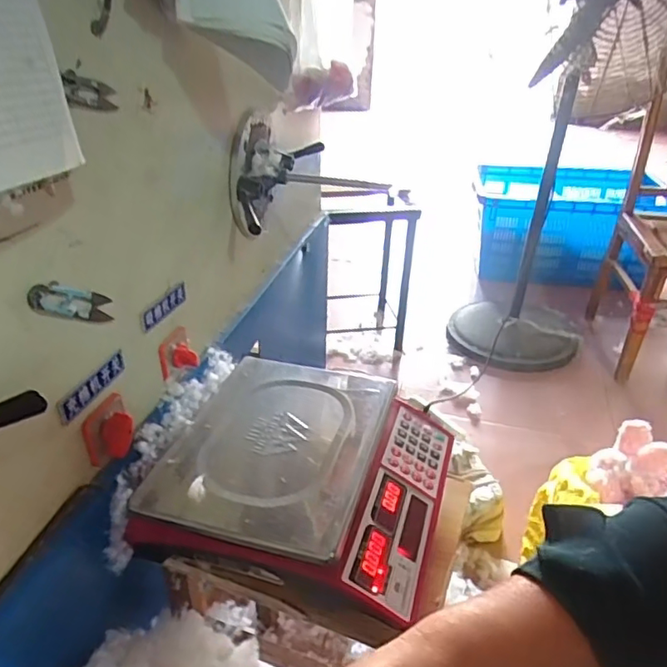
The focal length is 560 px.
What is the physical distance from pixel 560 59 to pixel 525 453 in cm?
98.8

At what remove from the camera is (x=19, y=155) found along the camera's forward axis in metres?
0.366

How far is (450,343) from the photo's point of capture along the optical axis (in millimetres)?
1801

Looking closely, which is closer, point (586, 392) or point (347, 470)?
point (347, 470)

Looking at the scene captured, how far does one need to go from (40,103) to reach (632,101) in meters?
1.649

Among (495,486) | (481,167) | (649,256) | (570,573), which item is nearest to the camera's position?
(570,573)

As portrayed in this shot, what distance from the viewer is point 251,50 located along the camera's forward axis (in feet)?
1.925

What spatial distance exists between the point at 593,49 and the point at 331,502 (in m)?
1.331

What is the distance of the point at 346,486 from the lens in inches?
23.43

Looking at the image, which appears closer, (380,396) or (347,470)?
(347,470)

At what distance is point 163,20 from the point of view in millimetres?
577

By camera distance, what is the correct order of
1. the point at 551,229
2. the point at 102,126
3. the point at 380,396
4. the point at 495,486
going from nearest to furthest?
the point at 102,126 → the point at 380,396 → the point at 495,486 → the point at 551,229

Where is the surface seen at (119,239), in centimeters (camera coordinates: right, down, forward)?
(-22.5, -9.9, 59.2)

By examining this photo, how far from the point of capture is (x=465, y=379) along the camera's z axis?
5.609 ft

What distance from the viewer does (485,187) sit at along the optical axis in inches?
93.18

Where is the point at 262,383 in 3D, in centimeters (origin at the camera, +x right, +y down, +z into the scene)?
(-9.6, 6.8, 76.3)

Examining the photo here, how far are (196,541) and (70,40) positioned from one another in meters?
0.470

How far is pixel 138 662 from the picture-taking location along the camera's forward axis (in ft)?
1.911

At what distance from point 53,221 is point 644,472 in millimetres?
1211

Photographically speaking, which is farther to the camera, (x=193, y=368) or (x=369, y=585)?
(x=193, y=368)

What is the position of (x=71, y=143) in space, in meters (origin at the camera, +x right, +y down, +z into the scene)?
(-0.197, -0.142, 0.422)

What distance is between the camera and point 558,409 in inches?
63.53

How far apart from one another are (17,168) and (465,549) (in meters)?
1.056
